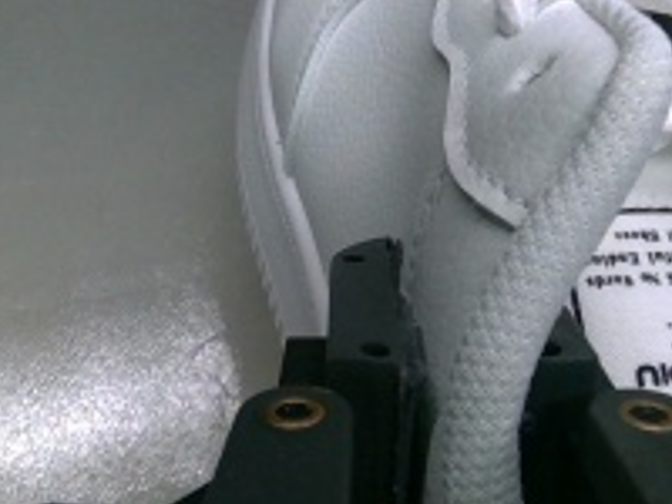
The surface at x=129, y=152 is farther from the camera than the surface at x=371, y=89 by 8.9 cm.
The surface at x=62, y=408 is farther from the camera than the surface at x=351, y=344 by 9.2 cm.
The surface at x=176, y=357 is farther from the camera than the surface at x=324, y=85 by 3.9 cm.
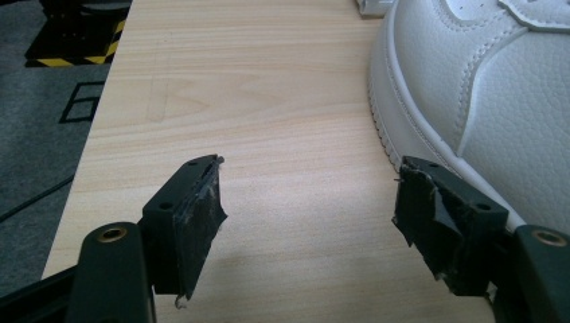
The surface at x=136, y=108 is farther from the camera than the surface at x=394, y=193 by 2.6 cm.
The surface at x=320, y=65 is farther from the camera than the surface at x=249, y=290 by 7.9 cm.
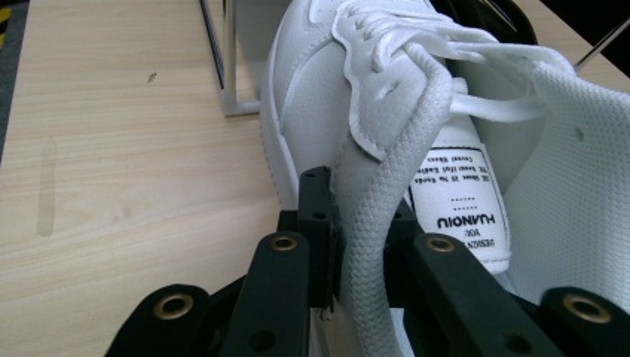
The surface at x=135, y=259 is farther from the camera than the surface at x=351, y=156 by 13.5 cm.
